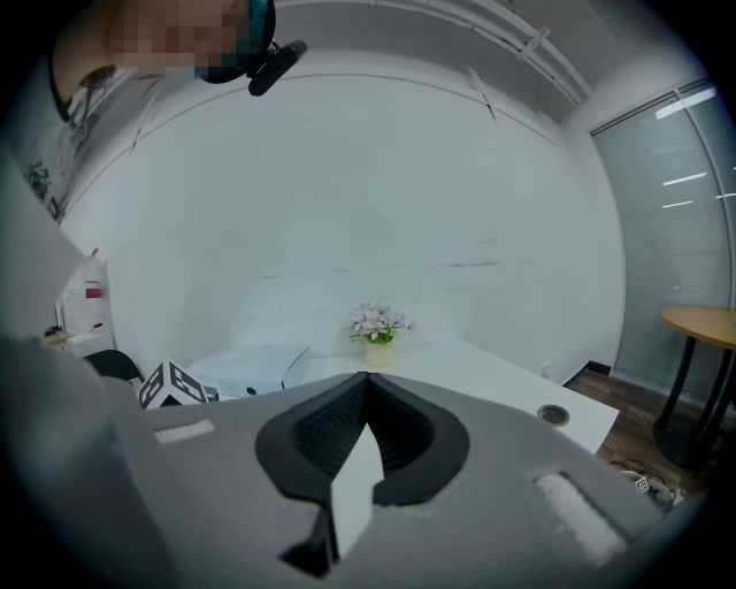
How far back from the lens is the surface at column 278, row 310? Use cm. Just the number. 57.5
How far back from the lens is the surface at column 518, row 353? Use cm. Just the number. 70.8
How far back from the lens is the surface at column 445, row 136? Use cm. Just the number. 62.0
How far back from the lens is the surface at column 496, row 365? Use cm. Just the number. 41.2
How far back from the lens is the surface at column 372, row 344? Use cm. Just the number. 52.0
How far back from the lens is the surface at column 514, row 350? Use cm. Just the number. 70.5
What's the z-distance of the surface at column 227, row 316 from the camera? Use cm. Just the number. 54.8
